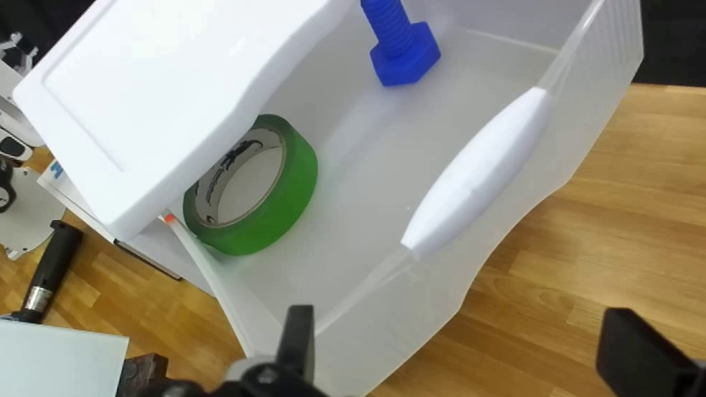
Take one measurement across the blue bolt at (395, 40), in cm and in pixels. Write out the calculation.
Real span ~ 4.0 cm
Opposite edges: (376, 44), (431, 33)
Apparent span = sqrt((431 - 376)**2 + (44 - 33)**2) = 56 px
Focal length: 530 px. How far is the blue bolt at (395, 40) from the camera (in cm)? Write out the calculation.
Depth = focal length * real span / apparent span = 530 * 4.0 / 56 = 37.9 cm
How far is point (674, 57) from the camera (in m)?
1.415
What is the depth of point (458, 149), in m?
0.325
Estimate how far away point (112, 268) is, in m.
0.889
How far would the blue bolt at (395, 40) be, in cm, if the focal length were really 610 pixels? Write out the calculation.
Depth = focal length * real span / apparent span = 610 * 4.0 / 56 = 43.6 cm
